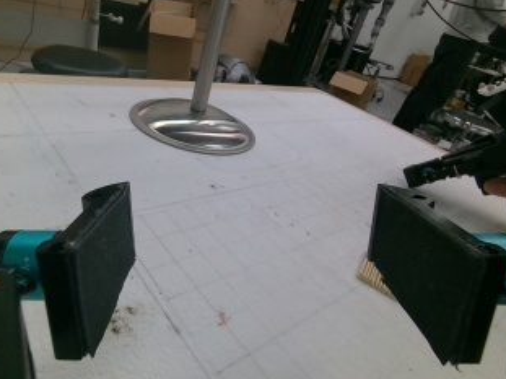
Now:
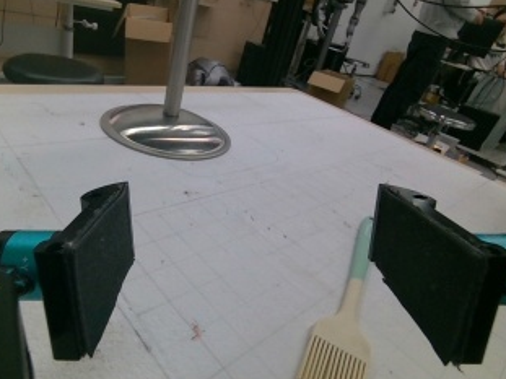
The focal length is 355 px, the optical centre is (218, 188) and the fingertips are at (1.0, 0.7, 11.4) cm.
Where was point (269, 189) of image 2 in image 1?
[292, 187]
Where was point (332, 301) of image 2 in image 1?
[354, 298]
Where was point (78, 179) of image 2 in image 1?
[110, 168]
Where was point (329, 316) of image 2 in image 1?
[350, 312]
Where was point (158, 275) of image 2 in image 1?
[186, 263]
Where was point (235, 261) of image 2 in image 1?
[259, 254]
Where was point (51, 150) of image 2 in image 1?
[84, 139]
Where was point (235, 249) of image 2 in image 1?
[259, 243]
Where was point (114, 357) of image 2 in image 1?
[146, 336]
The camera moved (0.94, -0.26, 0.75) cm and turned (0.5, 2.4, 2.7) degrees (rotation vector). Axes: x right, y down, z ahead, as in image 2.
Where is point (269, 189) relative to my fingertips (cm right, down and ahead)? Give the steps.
Same point in image 1: (292, 187)
Lens distortion: small
Corrected for the turn = (292, 187) rotated by (-0.5, -2.4, -2.7) degrees = (277, 187)
Shift in x = 277 - 269 = 8 px, too small to triangulate
Depth ~ 34.3 cm
Right of the camera = (x - centre x) * depth / focal length = (269 - 218) * 34.3 / 355 = 4.9 cm
Down from the camera = (y - centre y) * depth / focal length = (189 - 188) * 34.3 / 355 = 0.1 cm
From the fingertips = (right, down, depth) - fingertips = (4.9, 0.1, 34.3) - (1.0, 0.7, 11.4) = (3.9, -0.6, 22.9) cm
Would closing now pinch that exact spot? no
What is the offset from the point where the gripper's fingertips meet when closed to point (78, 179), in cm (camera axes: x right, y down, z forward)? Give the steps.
Same point in image 1: (110, 168)
Lens distortion: small
Corrected for the turn = (110, 168) rotated by (-0.5, -2.4, -2.7) degrees = (93, 176)
Shift in x = 93 - 78 = 15 px
Pixels from centre = 93 - 218 = -125 px
Depth = (focal length * move right - pixels from centre * move ahead) / shift = (355 * 0.94 - (-125) * 0.75) / 15 = (333.7 - (-93.75)) / 15 = 427.45 / 15 = 28.5 cm
Right of the camera = (x - centre x) * depth / focal length = (78 - 218) * 28.5 / 355 = -11.2 cm
Down from the camera = (y - centre y) * depth / focal length = (179 - 188) * 28.5 / 355 = -0.7 cm
From the fingertips = (right, down, depth) - fingertips = (-11.2, -0.7, 28.5) - (1.0, 0.7, 11.4) = (-12.2, -1.4, 17.1) cm
Would closing now pinch that exact spot? no
